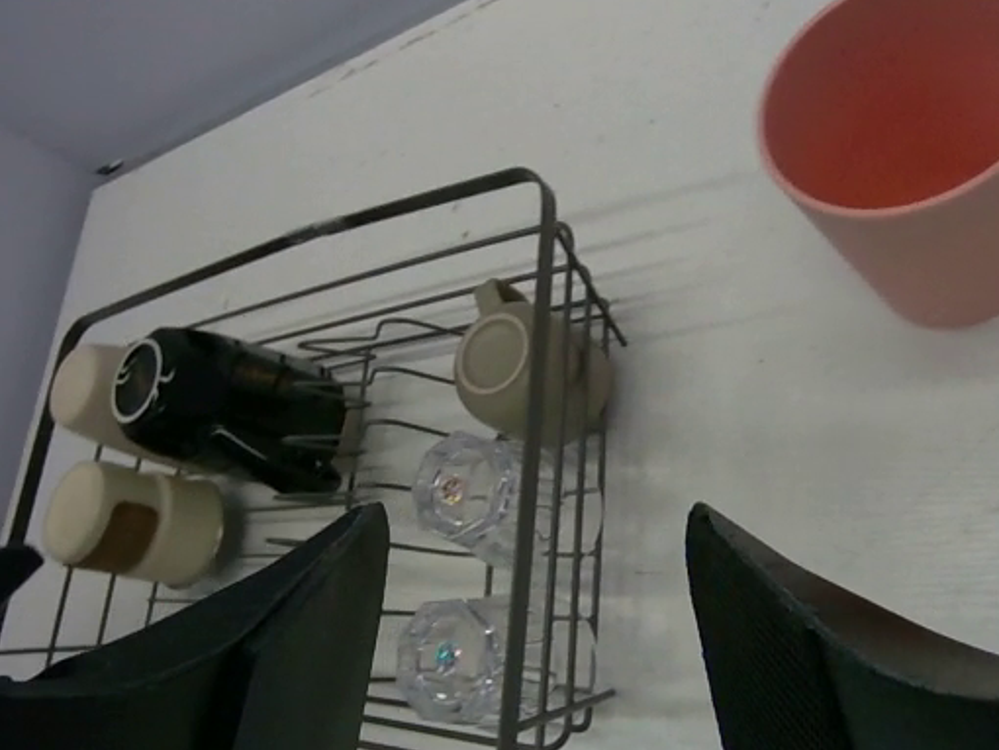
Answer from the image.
Suppose the photo is turned upside down. Does the mug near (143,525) end up nearer the bottom than the coral-pink tumbler?
No
Which side of the mug, right or left in the camera view, faces away from the coral-pink tumbler?
Left
Seen from the reverse side of a transparent slide of this photo, which side of the coral-pink tumbler is the mug on: left or right?
Right
With scissors working up from the picture's bottom, which of the coral-pink tumbler or the mug do they reach first?
The mug
